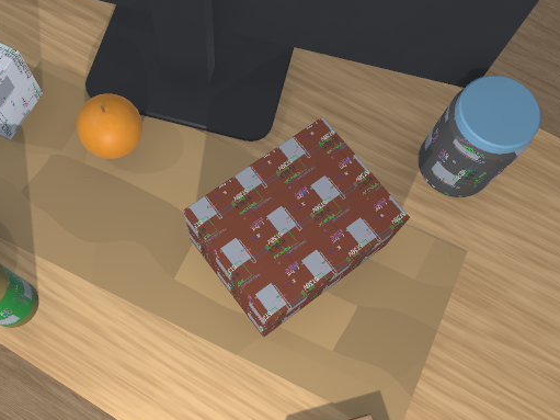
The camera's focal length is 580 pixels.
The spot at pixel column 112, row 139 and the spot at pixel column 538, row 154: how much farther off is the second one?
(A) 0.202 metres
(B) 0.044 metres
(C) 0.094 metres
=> (C)
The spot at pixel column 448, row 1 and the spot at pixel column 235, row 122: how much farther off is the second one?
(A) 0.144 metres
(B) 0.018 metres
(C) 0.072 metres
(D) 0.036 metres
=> (A)
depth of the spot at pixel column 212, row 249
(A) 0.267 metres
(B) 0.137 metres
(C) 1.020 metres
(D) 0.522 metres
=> (D)
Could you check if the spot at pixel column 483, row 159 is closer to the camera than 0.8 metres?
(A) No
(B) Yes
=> (B)
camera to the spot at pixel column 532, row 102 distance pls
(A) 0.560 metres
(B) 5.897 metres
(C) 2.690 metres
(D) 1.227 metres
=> (A)
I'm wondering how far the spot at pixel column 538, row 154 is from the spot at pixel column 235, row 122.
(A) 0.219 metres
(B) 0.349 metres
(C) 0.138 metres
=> (B)
